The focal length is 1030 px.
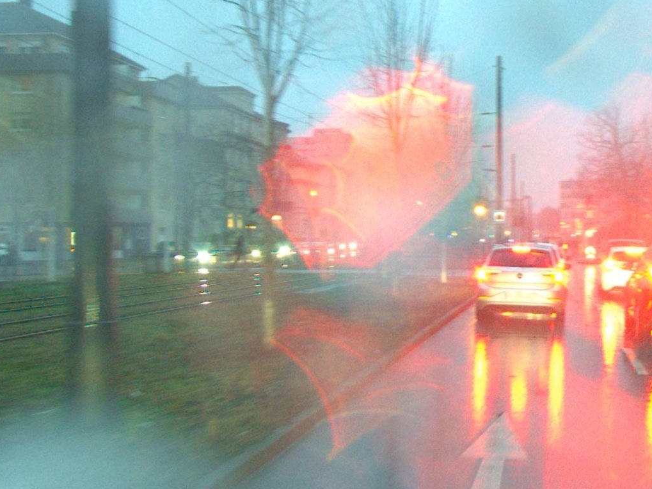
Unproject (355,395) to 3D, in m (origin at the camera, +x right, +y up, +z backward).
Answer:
(0.29, -1.40, -10.05)

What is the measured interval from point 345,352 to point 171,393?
3.58 meters

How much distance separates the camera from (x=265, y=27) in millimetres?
13177

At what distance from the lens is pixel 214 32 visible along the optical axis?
12.9 m

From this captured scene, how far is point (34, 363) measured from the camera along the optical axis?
1210 cm

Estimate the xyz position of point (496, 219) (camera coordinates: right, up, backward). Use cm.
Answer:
(814, 112, -4900)

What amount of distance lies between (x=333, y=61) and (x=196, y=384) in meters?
4.27

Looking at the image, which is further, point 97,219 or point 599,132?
point 599,132

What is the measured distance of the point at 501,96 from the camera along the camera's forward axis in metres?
48.7

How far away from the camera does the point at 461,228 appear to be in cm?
4918

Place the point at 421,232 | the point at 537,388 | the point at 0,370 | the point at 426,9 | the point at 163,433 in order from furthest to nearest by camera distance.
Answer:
the point at 421,232, the point at 426,9, the point at 537,388, the point at 0,370, the point at 163,433

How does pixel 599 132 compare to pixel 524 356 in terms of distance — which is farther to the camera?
pixel 599 132

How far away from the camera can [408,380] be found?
11256mm

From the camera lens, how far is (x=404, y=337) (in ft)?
48.4

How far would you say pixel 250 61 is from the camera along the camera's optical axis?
13.4 meters

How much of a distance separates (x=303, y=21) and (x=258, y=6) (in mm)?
827

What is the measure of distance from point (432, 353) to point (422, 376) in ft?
6.80

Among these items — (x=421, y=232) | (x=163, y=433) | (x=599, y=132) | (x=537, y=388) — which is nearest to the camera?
(x=163, y=433)

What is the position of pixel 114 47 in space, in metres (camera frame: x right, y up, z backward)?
(-1.56, 1.39, -7.85)

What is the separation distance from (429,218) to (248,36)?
1451 inches

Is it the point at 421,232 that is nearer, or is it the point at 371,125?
the point at 371,125

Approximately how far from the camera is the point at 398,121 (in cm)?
2278

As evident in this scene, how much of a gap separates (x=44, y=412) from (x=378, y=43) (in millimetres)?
15656
